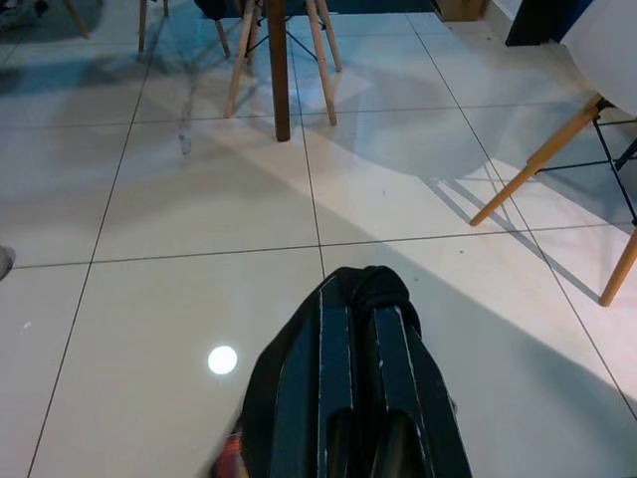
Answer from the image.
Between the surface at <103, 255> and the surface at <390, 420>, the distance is 108.9 cm.
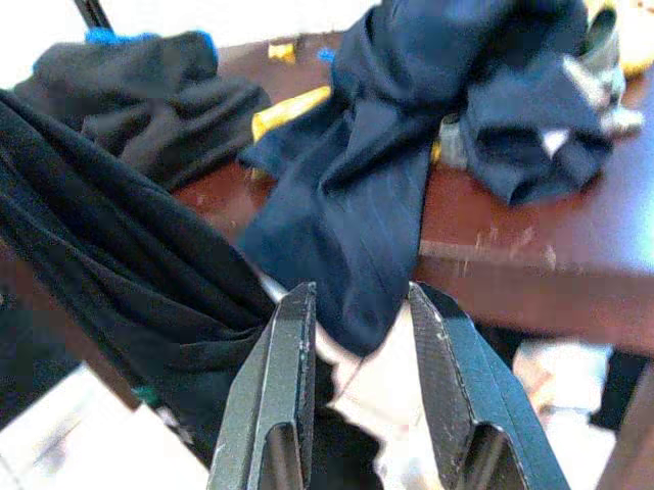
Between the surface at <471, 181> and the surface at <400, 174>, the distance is 4.4 cm.
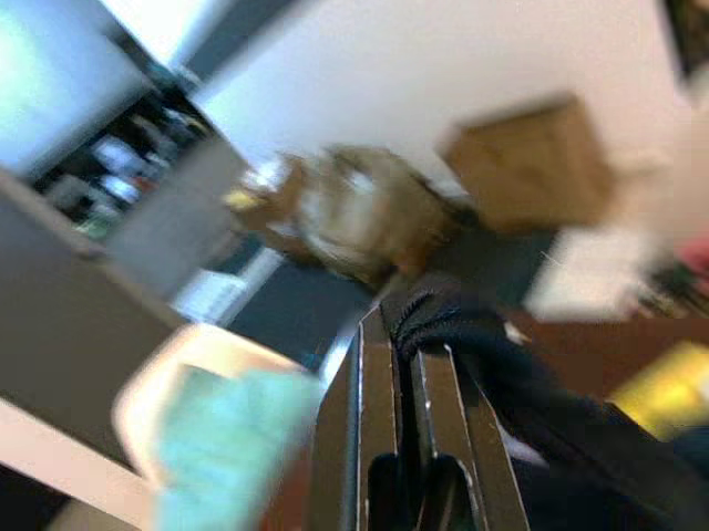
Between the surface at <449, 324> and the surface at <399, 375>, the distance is 1.5 cm.
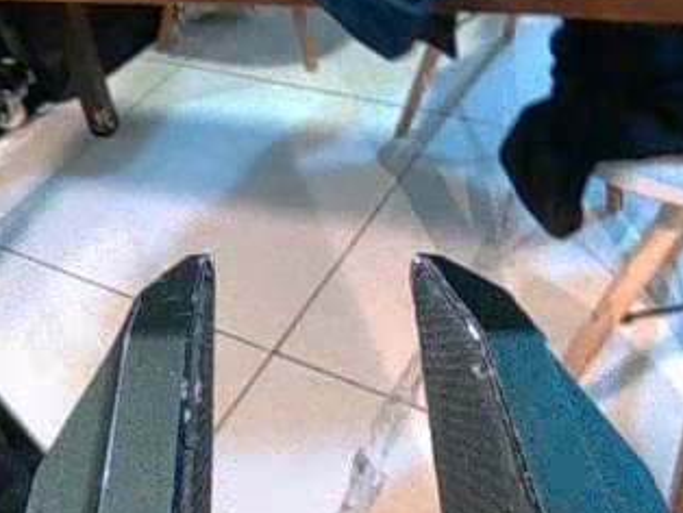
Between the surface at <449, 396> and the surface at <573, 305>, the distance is 108.8 cm.
